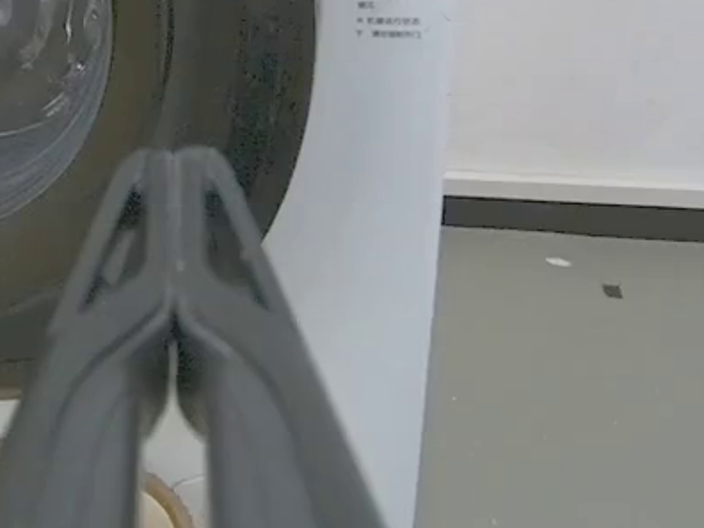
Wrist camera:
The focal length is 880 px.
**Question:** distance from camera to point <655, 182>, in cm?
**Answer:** 104.6

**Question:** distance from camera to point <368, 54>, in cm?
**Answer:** 41.0

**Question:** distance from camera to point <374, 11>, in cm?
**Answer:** 39.8

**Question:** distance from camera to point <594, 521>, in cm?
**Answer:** 78.0

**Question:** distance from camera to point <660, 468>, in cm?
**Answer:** 82.8

